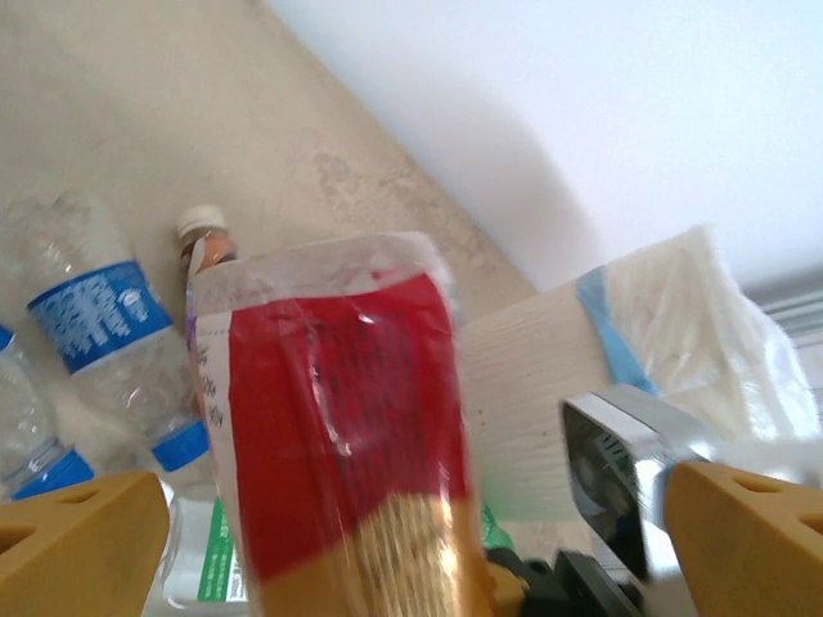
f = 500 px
- How far does the blue-capped bottle near (79, 275) sit to either side of the jaws, in centimeters? A rough figure will do.
= left by 16
- Give the two-axis move, ignoring depth, that centers the gripper on the lime label near (221, 584). [centimeters] A rough figure will do.
= left by 10, then down by 18
- To center the gripper on the blue cap near (187, 444), go left or right?
= left
- Is the blue label near (100, 311) less than 39 centimeters from where the fingers end? (Y/N)
= Y.
- Along the gripper's forward direction, how far do the fingertips have left to the blue cap near (187, 444), in centimeters? A rough figure will do. Leave out the unit.
= 14
